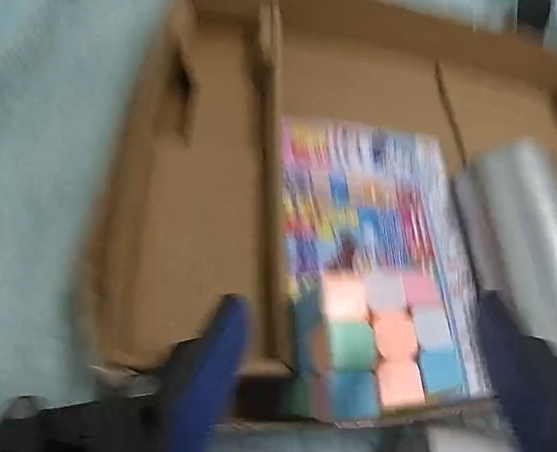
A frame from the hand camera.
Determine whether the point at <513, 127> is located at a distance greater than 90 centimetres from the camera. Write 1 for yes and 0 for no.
0
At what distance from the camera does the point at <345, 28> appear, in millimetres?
I'd estimate 414 millimetres.
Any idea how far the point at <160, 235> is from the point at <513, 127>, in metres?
Looks like 0.387 metres.
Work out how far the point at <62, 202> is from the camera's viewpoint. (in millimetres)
Roughly 285 millimetres.
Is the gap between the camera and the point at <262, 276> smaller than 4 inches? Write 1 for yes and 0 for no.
0
